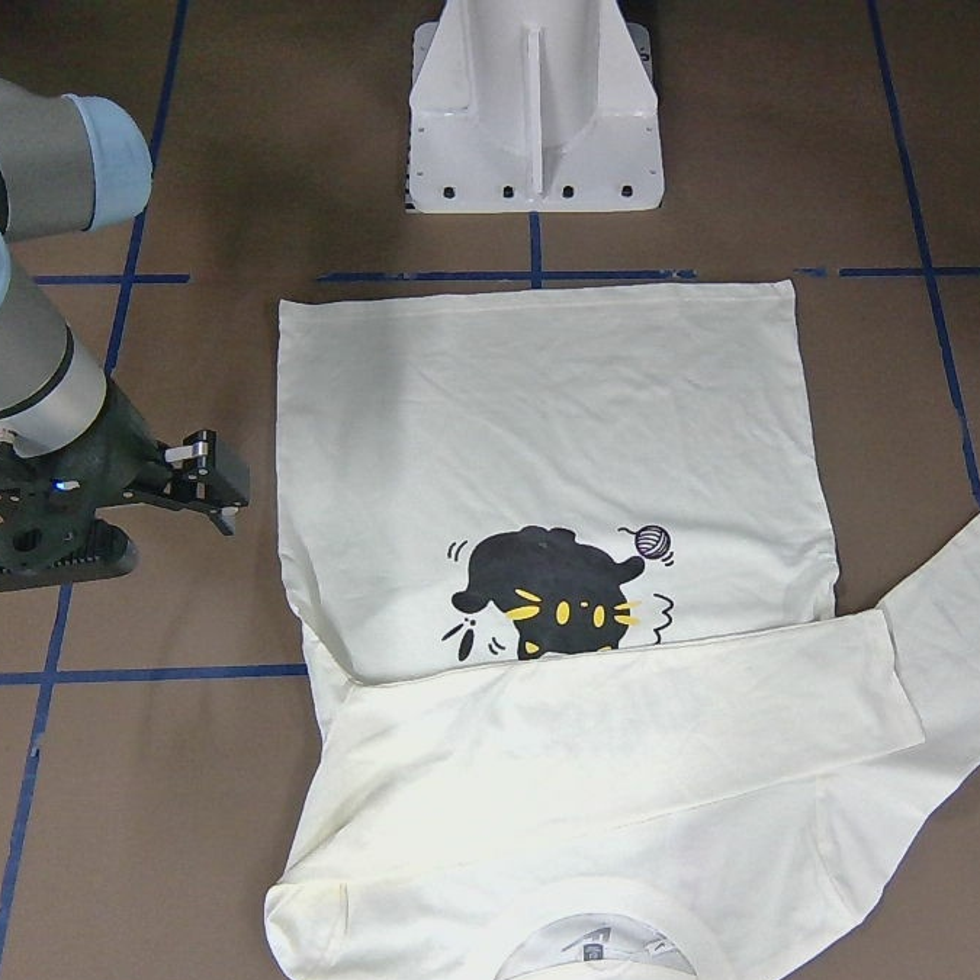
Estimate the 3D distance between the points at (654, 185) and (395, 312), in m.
0.303
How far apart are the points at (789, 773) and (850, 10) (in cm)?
91.5
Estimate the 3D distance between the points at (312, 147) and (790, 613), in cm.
69.8
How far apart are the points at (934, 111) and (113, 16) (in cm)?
92.5
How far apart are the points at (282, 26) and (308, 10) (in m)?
0.039
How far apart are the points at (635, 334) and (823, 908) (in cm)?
53.9
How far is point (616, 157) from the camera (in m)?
1.057
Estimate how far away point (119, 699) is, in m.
0.809
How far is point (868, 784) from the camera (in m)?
0.790
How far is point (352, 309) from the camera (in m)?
0.964
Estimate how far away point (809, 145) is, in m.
1.085
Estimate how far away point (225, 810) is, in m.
0.776
